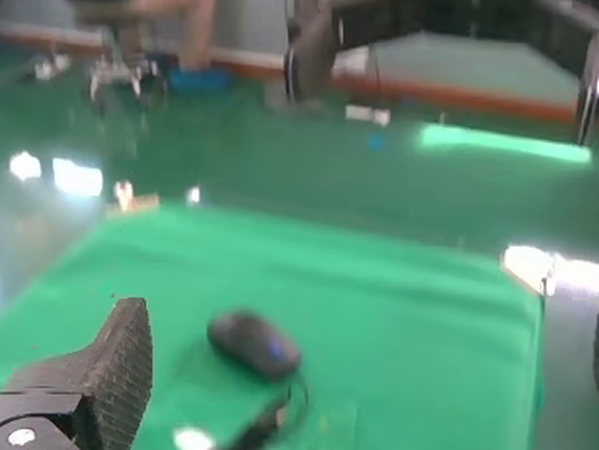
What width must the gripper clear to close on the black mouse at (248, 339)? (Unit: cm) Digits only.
5.2
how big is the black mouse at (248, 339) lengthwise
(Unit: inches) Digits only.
3.9
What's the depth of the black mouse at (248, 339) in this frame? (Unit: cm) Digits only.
70.0
